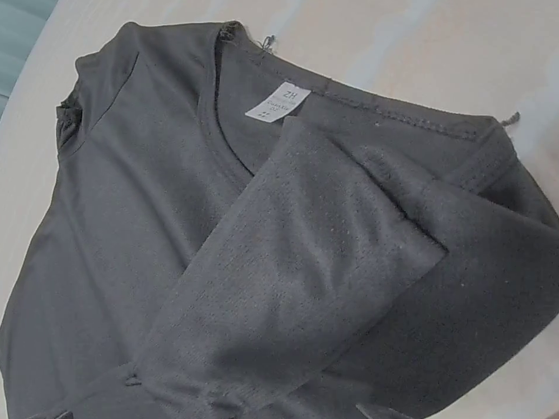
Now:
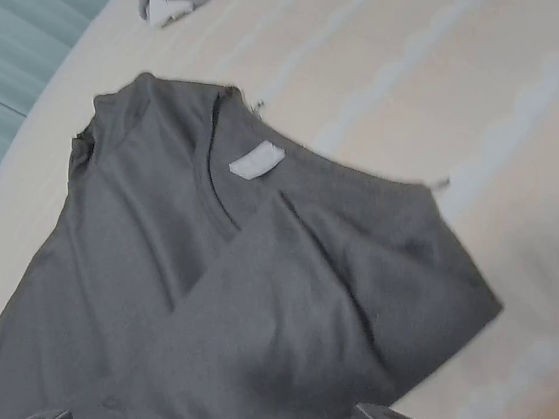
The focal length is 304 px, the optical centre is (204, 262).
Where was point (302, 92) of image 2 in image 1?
[321, 20]
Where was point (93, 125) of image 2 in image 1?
[77, 90]
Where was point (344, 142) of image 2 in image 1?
[383, 72]
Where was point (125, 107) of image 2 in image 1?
[111, 65]
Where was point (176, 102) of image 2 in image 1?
[170, 50]
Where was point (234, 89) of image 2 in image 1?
[236, 25]
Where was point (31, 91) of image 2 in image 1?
[16, 73]
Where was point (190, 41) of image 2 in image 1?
out of view
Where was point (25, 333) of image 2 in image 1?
[34, 323]
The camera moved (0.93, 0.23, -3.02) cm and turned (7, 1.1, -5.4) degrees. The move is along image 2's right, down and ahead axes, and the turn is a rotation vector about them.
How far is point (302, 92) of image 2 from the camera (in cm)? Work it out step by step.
Same point in image 1: (321, 20)
Lens distortion: too large to triangulate
Depth: about 18.7 cm
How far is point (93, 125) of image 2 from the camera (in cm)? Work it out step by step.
Same point in image 1: (77, 90)
Lens distortion: too large to triangulate
Depth: about 40.3 cm
